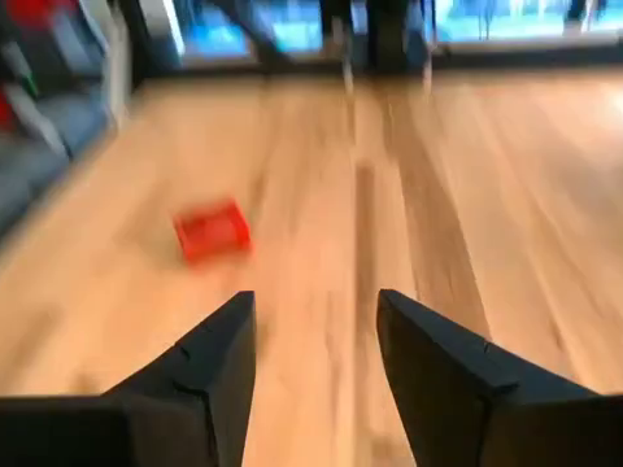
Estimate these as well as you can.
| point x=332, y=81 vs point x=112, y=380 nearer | Point x=112, y=380. |
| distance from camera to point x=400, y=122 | 0.51 m. |
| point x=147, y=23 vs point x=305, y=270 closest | Point x=305, y=270. |
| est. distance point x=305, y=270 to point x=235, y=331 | 0.25 m. |
